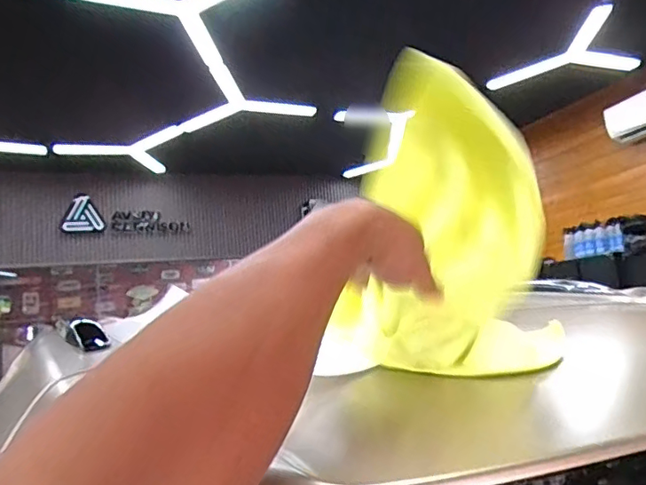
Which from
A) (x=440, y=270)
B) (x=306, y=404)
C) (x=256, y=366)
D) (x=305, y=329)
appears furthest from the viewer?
(x=440, y=270)

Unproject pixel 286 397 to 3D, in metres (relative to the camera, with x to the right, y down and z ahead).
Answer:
(-0.017, 0.073, 0.258)

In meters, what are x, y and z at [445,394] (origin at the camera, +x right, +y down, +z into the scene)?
(0.103, 0.128, 0.460)

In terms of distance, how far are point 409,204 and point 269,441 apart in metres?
0.336

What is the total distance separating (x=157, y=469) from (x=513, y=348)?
0.351m

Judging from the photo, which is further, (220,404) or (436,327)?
(436,327)

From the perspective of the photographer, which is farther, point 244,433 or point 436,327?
point 436,327

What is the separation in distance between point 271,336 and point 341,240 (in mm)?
93

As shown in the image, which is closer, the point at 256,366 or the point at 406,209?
the point at 256,366

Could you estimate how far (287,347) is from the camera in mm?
261

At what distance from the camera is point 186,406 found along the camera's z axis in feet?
0.713

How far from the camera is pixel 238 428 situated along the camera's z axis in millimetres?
236

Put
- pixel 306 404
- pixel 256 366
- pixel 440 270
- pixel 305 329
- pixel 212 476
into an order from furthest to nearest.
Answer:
1. pixel 440 270
2. pixel 306 404
3. pixel 305 329
4. pixel 256 366
5. pixel 212 476

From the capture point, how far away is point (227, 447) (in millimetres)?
230

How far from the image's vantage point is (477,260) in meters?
0.512

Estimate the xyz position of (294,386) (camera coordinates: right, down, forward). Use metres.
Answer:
(-0.014, 0.069, 0.263)

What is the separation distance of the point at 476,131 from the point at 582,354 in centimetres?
39.7

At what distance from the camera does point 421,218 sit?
0.547 m

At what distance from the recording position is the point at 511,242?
0.504 m

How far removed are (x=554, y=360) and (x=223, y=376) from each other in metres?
0.357

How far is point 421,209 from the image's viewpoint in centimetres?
54.6

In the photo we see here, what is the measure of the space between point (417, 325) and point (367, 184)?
5.66 inches

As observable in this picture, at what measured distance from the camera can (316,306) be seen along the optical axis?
300 millimetres
